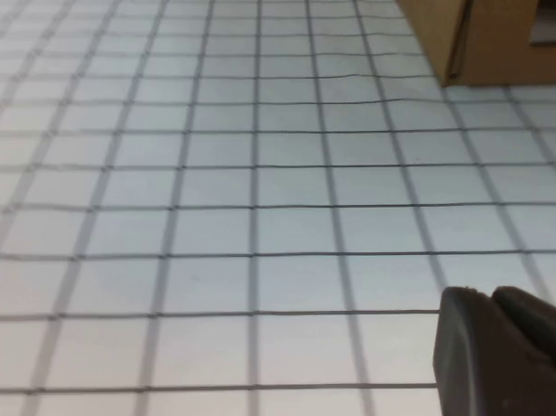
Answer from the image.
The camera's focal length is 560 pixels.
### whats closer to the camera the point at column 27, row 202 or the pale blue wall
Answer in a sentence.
I don't see the pale blue wall anywhere in the frame.

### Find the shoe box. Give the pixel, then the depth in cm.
column 494, row 32, 40.0 cm

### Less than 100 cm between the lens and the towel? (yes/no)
I'd need a view that shows the towel, and this one doesn't.

